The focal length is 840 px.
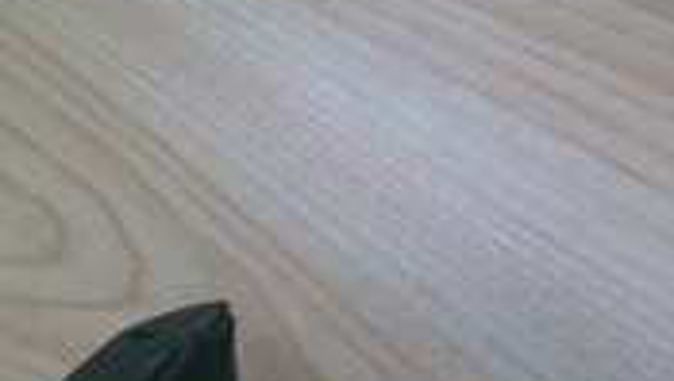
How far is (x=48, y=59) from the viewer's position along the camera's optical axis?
0.147m

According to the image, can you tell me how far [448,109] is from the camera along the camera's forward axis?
0.426ft

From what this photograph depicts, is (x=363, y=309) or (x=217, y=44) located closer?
(x=363, y=309)

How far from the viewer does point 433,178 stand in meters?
0.123

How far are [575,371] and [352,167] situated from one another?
4.5 centimetres

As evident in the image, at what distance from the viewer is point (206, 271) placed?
12.0cm

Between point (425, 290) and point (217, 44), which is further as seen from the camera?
point (217, 44)

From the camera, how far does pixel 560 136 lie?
124 mm

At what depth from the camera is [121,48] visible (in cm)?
14.7

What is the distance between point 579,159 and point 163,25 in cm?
7.2

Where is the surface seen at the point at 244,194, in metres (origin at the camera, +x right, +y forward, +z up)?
(-0.013, 0.127, -0.001)

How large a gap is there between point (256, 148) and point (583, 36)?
55mm

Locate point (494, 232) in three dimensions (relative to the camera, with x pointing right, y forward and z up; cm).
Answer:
(2.2, 11.6, -0.6)

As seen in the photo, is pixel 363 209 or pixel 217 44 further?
pixel 217 44

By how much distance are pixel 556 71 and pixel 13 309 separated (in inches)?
3.36

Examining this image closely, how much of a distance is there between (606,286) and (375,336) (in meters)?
0.032

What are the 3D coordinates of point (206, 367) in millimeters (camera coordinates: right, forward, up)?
(-12, 81, -17)

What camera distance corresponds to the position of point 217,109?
0.136m

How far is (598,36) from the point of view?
5.27 inches

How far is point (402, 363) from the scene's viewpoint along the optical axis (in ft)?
0.353

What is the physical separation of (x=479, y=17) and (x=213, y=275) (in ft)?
0.198
